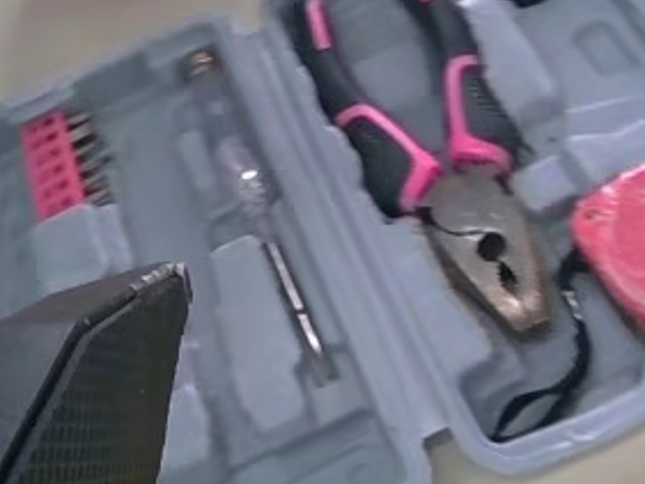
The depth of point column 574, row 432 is 220 millimetres.
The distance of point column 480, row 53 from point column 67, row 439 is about 239 millimetres.
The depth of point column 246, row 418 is 255 millimetres.
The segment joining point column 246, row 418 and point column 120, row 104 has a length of 133 millimetres.
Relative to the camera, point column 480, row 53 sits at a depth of 287 millimetres.
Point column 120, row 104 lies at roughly 329 millimetres from the camera.
